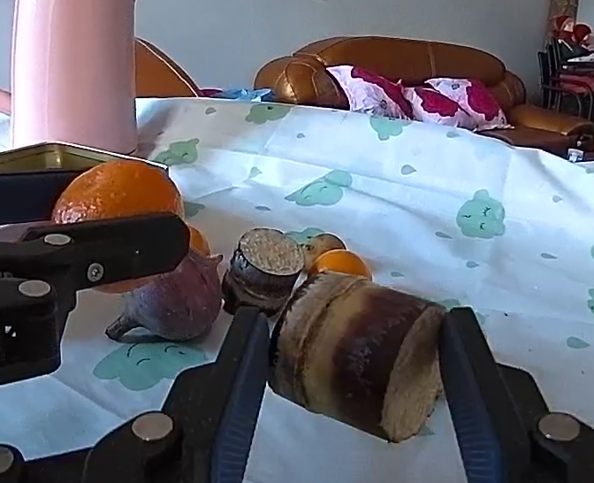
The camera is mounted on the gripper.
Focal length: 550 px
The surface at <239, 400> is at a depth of 9.0 cm.
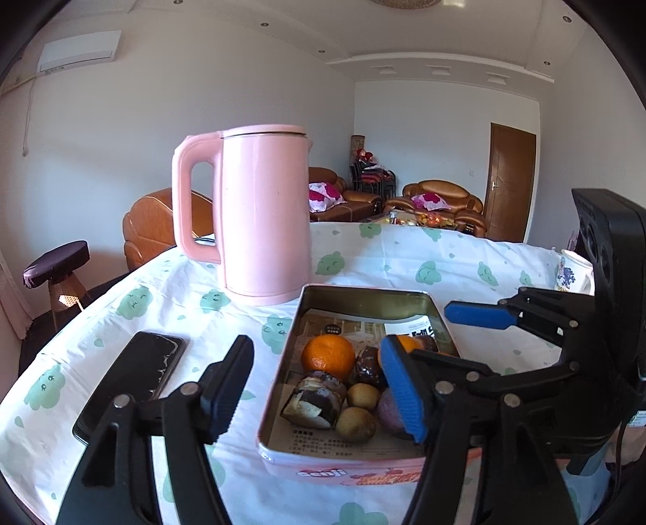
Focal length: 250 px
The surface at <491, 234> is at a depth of 345.8 cm.
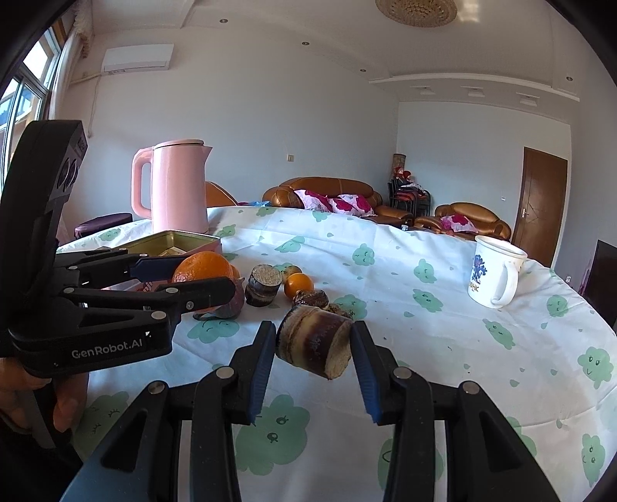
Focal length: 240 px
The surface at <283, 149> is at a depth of 278.0 cm.
